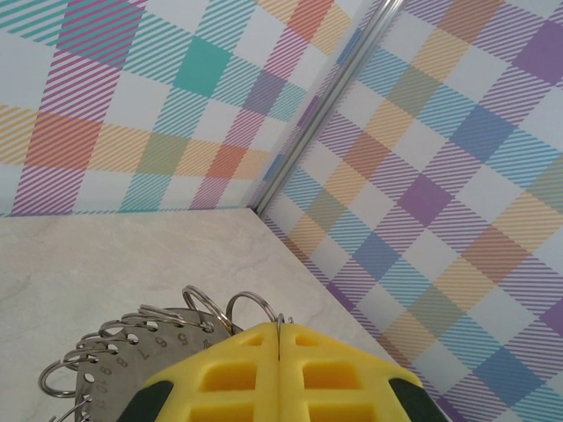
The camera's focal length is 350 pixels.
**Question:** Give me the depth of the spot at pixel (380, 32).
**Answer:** approx. 0.799 meters

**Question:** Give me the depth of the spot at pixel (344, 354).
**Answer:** approx. 0.072 meters

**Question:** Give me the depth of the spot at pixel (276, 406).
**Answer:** approx. 0.057 meters

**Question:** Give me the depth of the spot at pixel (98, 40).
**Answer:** approx. 0.450 meters

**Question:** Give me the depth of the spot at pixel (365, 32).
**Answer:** approx. 0.803 meters

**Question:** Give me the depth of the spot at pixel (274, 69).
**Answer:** approx. 0.703 meters

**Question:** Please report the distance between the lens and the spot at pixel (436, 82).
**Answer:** approx. 0.747 meters

